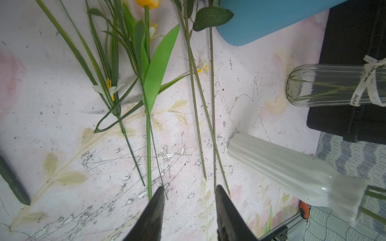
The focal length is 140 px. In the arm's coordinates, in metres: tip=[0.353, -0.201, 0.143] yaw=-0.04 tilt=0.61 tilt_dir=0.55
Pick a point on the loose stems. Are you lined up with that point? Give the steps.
Loose stems: pixel (196, 109)
Spot straight below the gripper: (149, 144)
Gap right in the image ≈ 0.080 m
Gap up in the image ≈ 0.043 m
Image right, in the arm's axes = (cos(yaw), sin(yaw)) = (cos(-0.04), sin(-0.04)) = (0.999, -0.040)
Image up, in the arm's axes = (-sin(yaw), cos(yaw)) = (0.040, 0.999)
Move = gap right × image right + gap up × image up = 0.080 × (0.999, -0.040) + 0.043 × (0.040, 0.999) = (0.082, 0.040) m
Target = tip + move = (0.353, -0.201) + (0.082, 0.040) = (0.435, -0.161) m
Length of the move = √(0.082² + 0.040²) = 0.091 m
Lined up (within 0.02 m)? 0.091 ≥ 0.02, so no
